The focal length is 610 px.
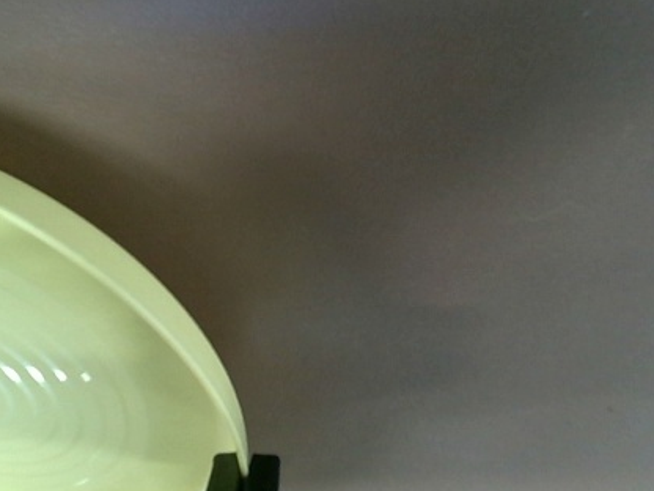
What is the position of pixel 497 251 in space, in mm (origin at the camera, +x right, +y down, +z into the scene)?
(40, 1, 148)

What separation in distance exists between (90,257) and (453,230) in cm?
8.1

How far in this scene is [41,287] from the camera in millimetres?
146

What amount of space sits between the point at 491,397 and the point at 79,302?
0.385 feet

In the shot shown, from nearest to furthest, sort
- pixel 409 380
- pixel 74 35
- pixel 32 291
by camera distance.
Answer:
1. pixel 74 35
2. pixel 32 291
3. pixel 409 380

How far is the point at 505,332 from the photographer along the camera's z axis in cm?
16.3

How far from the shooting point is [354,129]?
130 mm

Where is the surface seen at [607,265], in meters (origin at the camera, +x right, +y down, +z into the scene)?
(0.068, 0.005, 0.151)

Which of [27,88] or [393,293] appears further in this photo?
[393,293]

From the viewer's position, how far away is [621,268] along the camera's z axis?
151mm

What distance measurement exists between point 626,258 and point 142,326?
0.389 feet

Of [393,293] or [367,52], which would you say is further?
[393,293]

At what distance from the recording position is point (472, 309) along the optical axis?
15.9cm

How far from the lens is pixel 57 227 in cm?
12.2

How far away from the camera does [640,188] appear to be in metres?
0.138

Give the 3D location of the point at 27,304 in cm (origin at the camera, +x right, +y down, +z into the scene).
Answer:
(-7.6, 1.5, 14.9)

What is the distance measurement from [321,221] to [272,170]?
17 mm

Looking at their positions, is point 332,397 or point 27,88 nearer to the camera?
point 27,88

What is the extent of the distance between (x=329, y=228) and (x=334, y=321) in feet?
0.096

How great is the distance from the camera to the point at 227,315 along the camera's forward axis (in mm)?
159

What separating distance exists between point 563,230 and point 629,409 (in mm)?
72

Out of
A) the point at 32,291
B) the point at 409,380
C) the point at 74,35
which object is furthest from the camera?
the point at 409,380

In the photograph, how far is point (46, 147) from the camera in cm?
13.1
